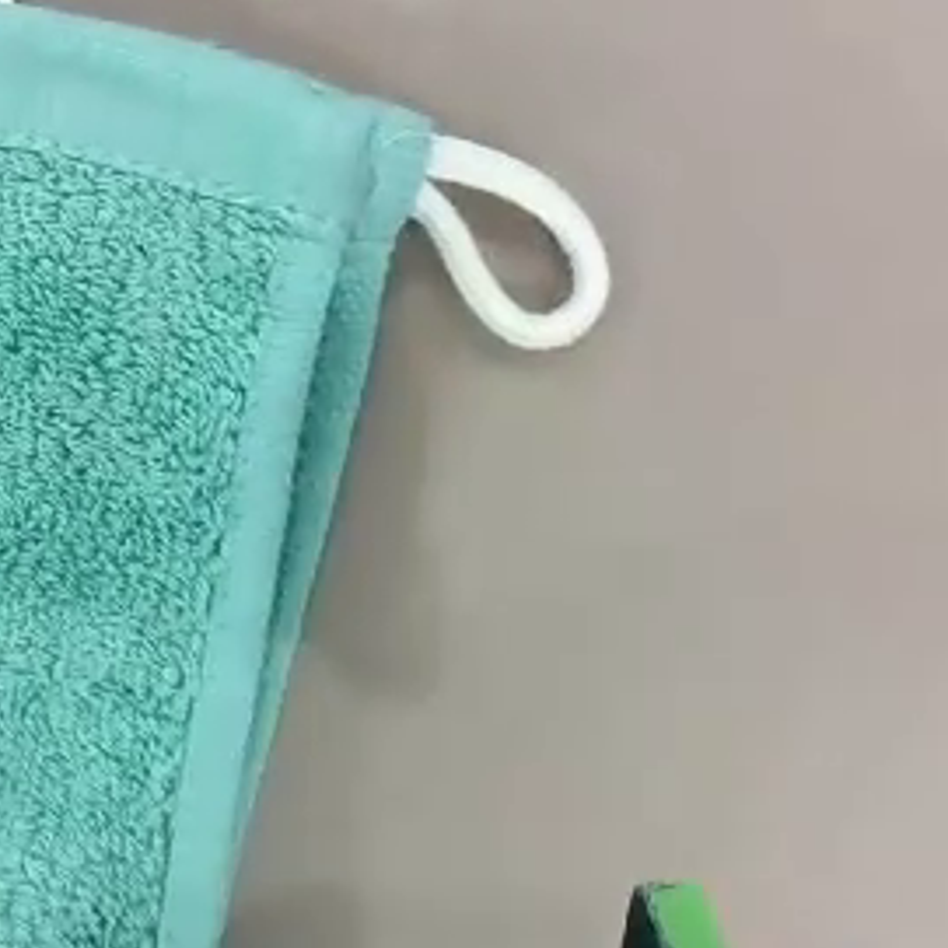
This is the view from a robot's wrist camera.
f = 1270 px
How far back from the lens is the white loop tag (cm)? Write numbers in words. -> Fifteen centimetres
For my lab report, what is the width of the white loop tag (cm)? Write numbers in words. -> Two centimetres
